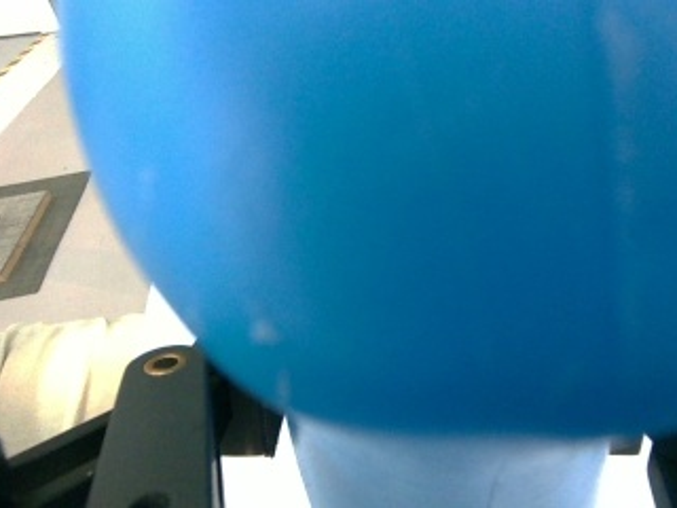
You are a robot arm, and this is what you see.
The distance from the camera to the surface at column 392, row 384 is 2.2 inches.
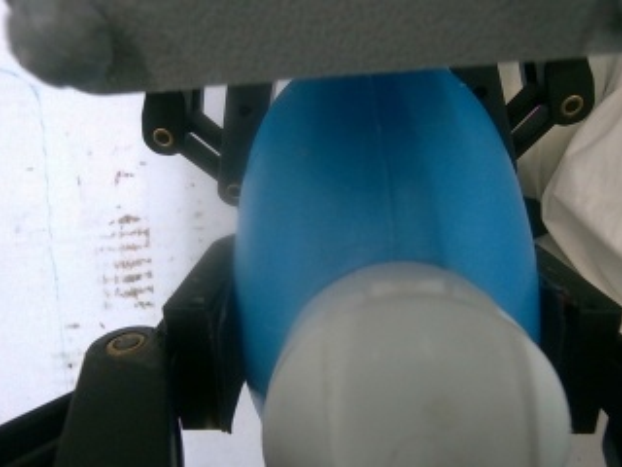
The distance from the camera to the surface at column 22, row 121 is 12.8 inches.
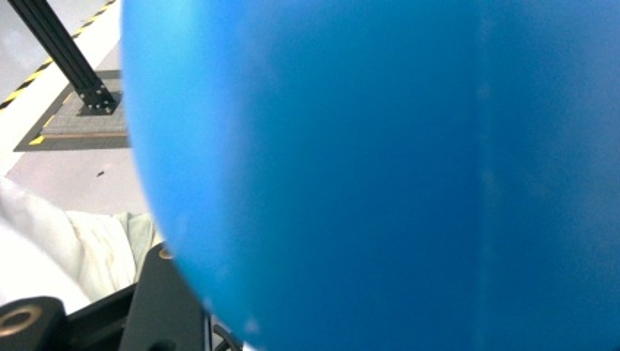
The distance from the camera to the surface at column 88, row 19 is 72.1 inches.
